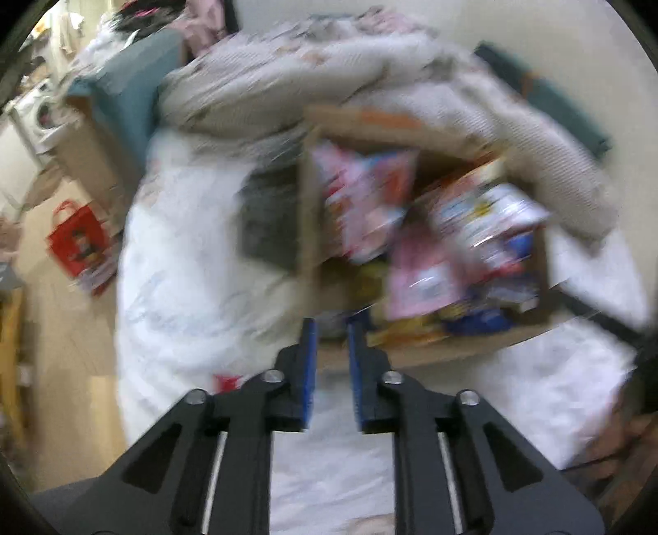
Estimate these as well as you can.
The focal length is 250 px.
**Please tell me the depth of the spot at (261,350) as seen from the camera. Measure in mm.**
~241 mm.

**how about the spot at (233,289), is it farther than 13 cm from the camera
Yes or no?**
Yes.

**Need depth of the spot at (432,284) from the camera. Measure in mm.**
~206 mm.

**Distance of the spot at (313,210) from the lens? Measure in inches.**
~7.1 in.

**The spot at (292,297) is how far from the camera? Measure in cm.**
~27.6 cm.

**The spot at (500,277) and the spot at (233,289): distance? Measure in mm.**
~297 mm.

